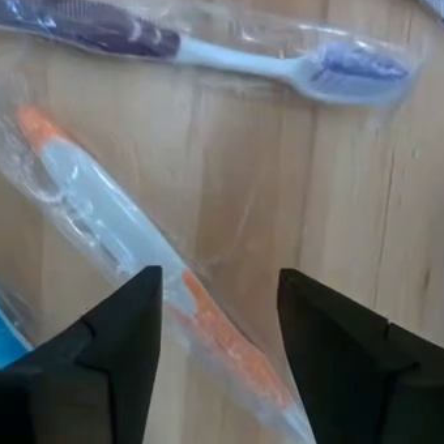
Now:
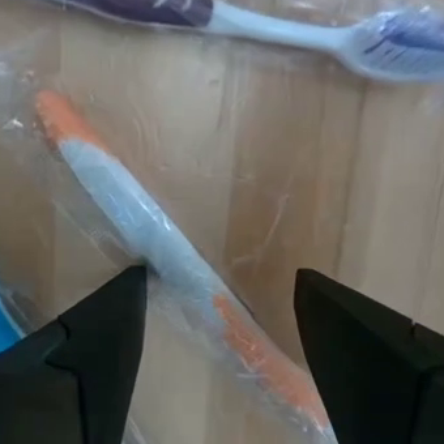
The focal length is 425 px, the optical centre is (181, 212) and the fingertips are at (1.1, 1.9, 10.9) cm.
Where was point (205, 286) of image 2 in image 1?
[183, 284]
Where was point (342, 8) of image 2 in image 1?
[289, 42]
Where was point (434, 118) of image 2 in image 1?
[378, 134]
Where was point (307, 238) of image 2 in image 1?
[270, 241]
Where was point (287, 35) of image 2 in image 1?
[245, 65]
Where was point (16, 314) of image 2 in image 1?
[8, 310]
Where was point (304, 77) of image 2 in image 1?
[263, 101]
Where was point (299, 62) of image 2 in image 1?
[257, 87]
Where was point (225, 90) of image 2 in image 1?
[193, 112]
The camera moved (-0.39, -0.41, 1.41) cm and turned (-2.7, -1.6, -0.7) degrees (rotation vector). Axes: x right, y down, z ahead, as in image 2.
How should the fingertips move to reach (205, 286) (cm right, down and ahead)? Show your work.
Same point in image 1: (183, 284)
Lens distortion: small
With the camera's turn undone = (183, 284) rotated by (2.7, 1.6, 0.7) degrees = (194, 264)
Parallax in y = 264 - 286 = -22 px
Pixels from centre = 264 - 212 = 52 px
Depth = (focal length × move down - pixels from centre × move ahead) / parallax = (425 × (-0.41) - 52 × 1.41) / (-22) = (-174.25 - 73.32) / (-22) = -247.57 / (-22) = 11.3 cm
Right of the camera = (x - centre x) × depth / focal length = (205 - 181) × 11.3 / 425 = 0.6 cm
Down from the camera = (y - centre y) × depth / focal length = (286 - 212) × 11.3 / 425 = 2.0 cm
From the fingertips = (right, down, depth) - fingertips = (0.6, 2.0, 11.3) - (1.1, 1.9, 10.9) = (-0.5, 0.1, 0.4) cm
Between the fingers? yes
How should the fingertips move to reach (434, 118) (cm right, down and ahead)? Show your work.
Same point in image 1: (378, 134)
Lens distortion: small
With the camera's turn undone = (378, 134) rotated by (2.7, 1.6, 0.7) degrees = (396, 114)
Parallax in x = 396 - 434 = -38 px
Pixels from centre = 396 - 181 = 215 px
Depth = (focal length × move right - pixels from centre × move ahead) / parallax = (425 × (-0.39) - 215 × 1.41) / (-38) = (-165.75 - 303.15) / (-38) = -468.9 / (-38) = 12.3 cm
Right of the camera = (x - centre x) × depth / focal length = (434 - 181) × 12.3 / 425 = 7.3 cm
Down from the camera = (y - centre y) × depth / focal length = (118 - 212) × 12.3 / 425 = -2.7 cm
From the fingertips = (right, down, depth) - fingertips = (7.3, -2.7, 12.3) - (1.1, 1.9, 10.9) = (6.2, -4.6, 1.4) cm
Between the fingers? no
